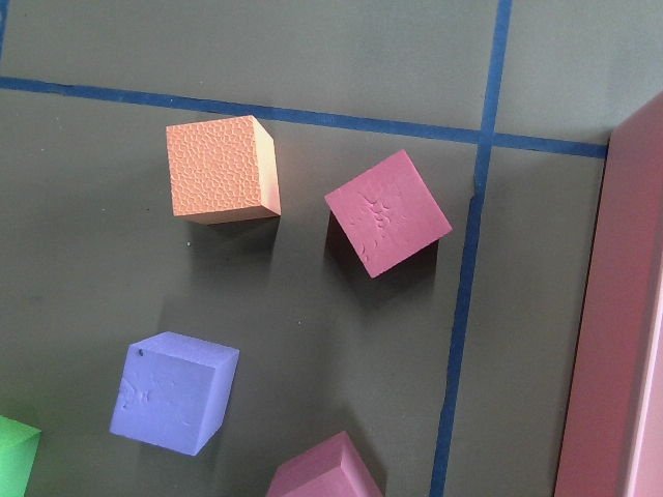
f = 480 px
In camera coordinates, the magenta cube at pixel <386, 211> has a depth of 12 inches.
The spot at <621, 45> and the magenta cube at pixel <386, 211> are 9 inches apart.
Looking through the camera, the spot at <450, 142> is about 14 inches away.
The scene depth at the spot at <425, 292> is 14 inches.
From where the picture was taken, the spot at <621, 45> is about 14 inches away.
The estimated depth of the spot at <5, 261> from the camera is 15 inches.
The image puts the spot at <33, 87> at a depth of 15 inches.
